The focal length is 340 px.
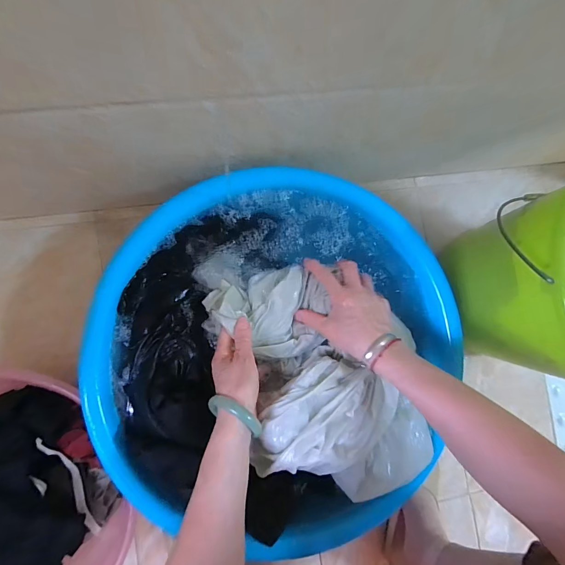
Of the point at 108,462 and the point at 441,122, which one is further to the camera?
the point at 441,122

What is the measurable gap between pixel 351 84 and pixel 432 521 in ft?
2.091

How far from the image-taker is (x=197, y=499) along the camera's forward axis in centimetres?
31.5

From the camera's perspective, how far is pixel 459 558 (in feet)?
1.586

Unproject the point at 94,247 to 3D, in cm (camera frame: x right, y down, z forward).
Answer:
(-34.2, -6.4, 61.2)

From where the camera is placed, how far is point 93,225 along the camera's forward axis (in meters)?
0.603

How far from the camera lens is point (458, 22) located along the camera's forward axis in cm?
28.3

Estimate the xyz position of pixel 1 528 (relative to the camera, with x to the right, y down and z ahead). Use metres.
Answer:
(-0.350, 0.307, 0.421)

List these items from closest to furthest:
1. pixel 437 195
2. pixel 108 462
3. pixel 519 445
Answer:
1. pixel 519 445
2. pixel 108 462
3. pixel 437 195

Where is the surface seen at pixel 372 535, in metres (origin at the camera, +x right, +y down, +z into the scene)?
(0.162, 0.455, 0.606)

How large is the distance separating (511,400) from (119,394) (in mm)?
716

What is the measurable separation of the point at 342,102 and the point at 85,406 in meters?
0.459

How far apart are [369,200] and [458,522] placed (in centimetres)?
63.7

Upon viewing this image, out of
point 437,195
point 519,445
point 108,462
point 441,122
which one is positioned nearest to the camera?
point 519,445

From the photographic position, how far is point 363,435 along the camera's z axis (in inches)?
16.39

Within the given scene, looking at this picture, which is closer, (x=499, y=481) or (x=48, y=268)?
(x=499, y=481)

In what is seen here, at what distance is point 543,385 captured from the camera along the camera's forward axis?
2.202 ft

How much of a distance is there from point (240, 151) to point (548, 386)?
2.501 feet

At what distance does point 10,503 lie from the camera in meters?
0.429

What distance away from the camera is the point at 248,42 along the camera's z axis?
26.9 centimetres

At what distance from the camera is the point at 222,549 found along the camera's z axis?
292 millimetres

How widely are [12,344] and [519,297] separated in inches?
29.41

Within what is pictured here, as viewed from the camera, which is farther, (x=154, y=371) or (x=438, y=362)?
(x=438, y=362)
